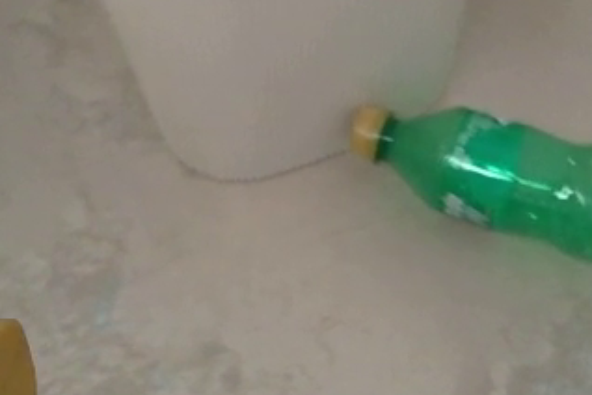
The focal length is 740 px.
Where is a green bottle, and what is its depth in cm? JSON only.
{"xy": [492, 174], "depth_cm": 38.7}
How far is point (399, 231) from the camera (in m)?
0.42
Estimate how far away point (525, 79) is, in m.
0.50
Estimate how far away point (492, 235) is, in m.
0.42
